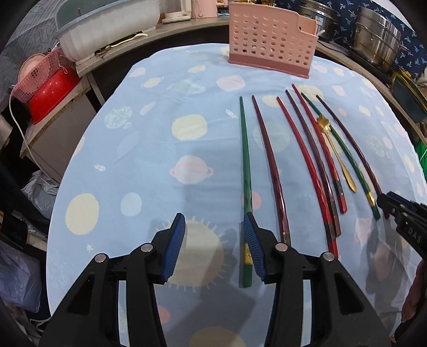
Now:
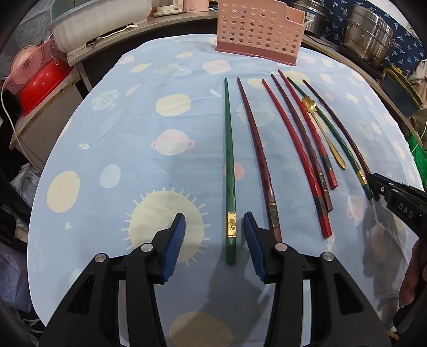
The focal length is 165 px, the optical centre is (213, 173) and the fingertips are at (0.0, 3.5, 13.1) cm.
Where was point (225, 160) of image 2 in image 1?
[243, 189]
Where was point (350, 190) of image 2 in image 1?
[359, 212]
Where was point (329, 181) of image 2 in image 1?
[339, 205]
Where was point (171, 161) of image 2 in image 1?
[191, 189]
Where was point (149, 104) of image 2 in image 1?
[165, 126]
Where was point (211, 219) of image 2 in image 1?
[230, 247]
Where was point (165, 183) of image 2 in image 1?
[186, 212]
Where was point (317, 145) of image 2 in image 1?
[330, 168]
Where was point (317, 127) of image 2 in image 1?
[330, 148]
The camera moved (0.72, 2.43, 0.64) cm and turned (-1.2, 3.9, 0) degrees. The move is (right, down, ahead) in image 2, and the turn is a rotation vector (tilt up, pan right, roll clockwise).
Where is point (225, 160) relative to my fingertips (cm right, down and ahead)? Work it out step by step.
Match in image 1: (243, 189)
Lens distortion: small
With the camera's turn undone = (243, 189) rotated by (1.2, -3.9, 0) degrees = (231, 185)
Shift in y = 185 - 160 = 25 px
Pixels from centre = 185 - 173 = 12 px
Depth = (focal length * move down - pixels from centre * move ahead) / shift = (165 * 2.43 - 12 * 0.64) / 25 = (400.95 - 7.68) / 25 = 393.27 / 25 = 15.7 cm
Right of the camera = (x - centre x) * depth / focal length = (225 - 213) * 15.7 / 165 = 1.1 cm
Down from the camera = (y - centre y) * depth / focal length = (160 - 173) * 15.7 / 165 = -1.2 cm
Offset = (right, down, depth) - fingertips = (1.1, -1.2, 15.7) - (0.0, 3.5, 13.1) = (1.1, -4.7, 2.6) cm
Between the fingers? no
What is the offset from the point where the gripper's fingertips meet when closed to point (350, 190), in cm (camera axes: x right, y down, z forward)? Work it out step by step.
Match in image 1: (359, 212)
Lens distortion: too large to triangulate
Estimated depth ≈ 13.8 cm
Right of the camera ≈ 15.6 cm
Down from the camera ≈ 1.9 cm
Offset = (right, down, depth) - fingertips = (15.6, 1.9, 13.8) - (0.0, 3.5, 13.1) = (15.6, -1.6, 0.7) cm
Between the fingers? no
